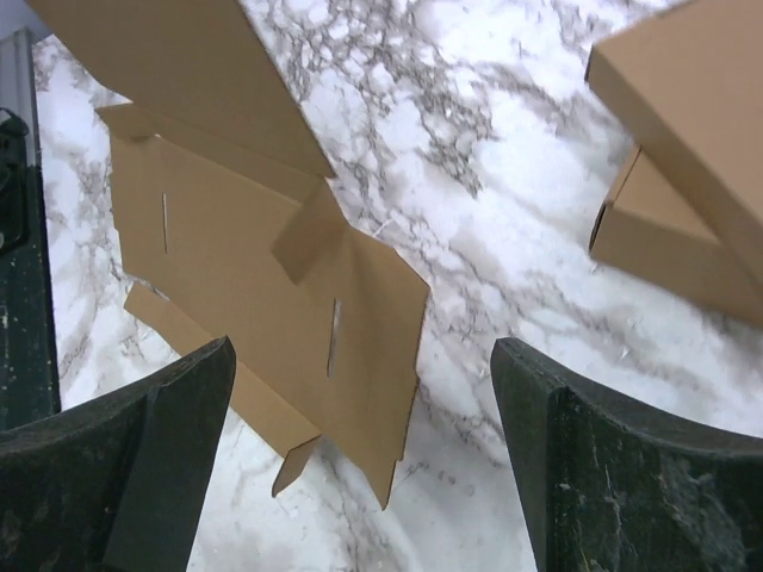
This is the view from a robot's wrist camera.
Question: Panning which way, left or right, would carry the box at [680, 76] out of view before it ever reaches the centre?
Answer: left

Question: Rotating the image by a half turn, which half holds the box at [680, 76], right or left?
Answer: left

